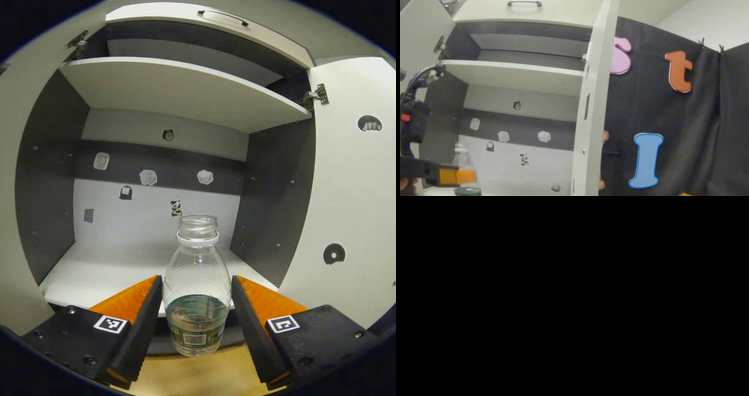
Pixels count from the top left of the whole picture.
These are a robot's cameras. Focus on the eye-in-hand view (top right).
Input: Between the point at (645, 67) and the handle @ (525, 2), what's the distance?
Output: Approx. 25.4 inches.
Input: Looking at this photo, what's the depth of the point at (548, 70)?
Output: Approx. 18.6 inches.
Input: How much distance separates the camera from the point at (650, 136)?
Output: Approx. 31.4 inches.
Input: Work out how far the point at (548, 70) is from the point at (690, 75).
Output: Approx. 31.3 inches.
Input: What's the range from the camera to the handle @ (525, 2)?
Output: Approx. 21.3 inches.
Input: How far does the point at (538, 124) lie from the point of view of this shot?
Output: Approx. 28.0 inches.
